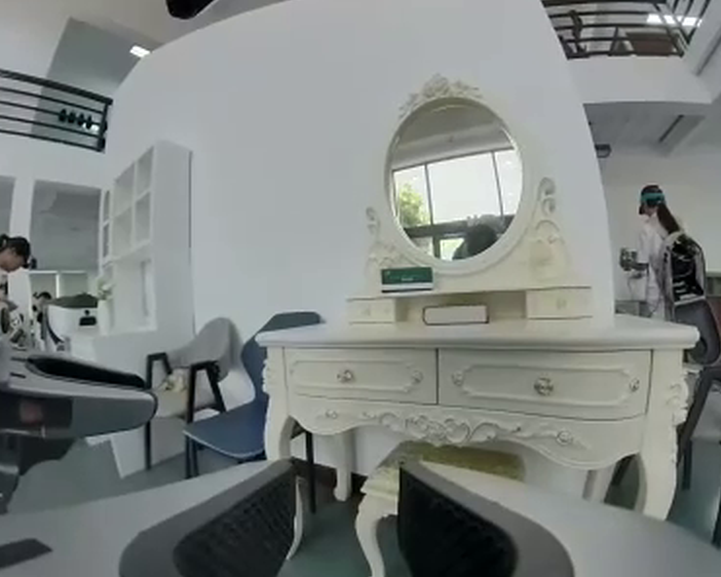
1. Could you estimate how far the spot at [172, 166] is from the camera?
143 centimetres.
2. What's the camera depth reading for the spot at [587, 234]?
71 centimetres.
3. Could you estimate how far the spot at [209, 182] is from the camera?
141 centimetres.
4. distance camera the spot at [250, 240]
126 centimetres.
